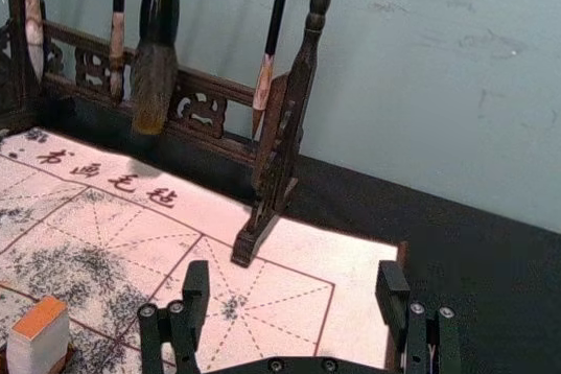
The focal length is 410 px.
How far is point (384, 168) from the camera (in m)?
0.42
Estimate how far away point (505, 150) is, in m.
0.38
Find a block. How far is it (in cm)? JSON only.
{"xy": [40, 348], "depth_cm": 16.1}
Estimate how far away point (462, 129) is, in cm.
38.3
